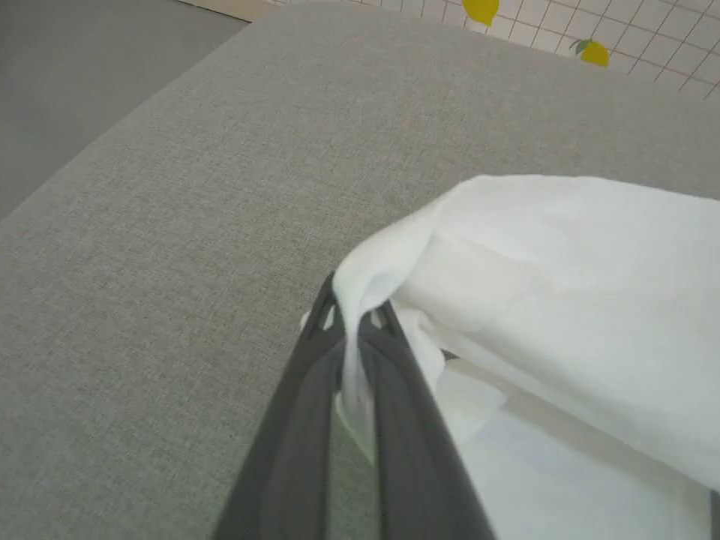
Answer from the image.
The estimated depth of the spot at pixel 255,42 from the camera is 324 millimetres.
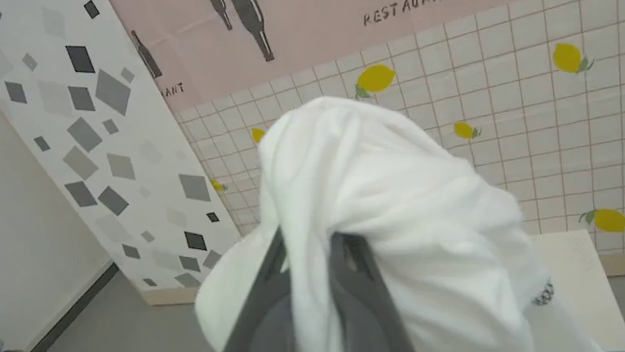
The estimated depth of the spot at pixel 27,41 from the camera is 908 millimetres.
